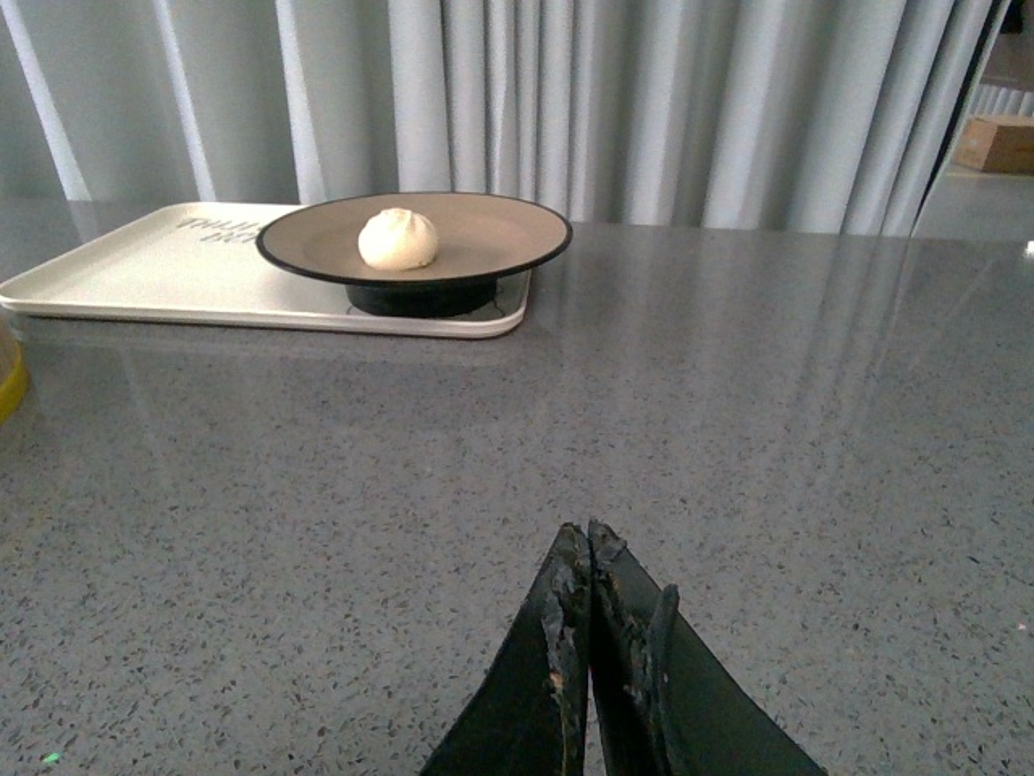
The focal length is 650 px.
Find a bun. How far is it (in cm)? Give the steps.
Pixel: (398, 238)
Endpoints: (357, 240), (438, 240)
Size in the image = 438 - 357 = 81 px
True size ≈ 6.0 cm
Depth = focal length × true size / size in the image = 650 × 6.0 / 81 = 48.1 cm
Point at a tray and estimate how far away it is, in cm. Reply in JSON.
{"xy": [130, 267], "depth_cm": 54.9}
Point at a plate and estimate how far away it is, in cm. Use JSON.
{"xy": [485, 227], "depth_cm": 54.2}
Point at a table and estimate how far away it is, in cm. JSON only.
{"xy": [776, 485], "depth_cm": 30.1}
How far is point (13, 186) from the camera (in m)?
0.763
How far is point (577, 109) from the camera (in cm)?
63.9
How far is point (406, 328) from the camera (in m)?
0.431
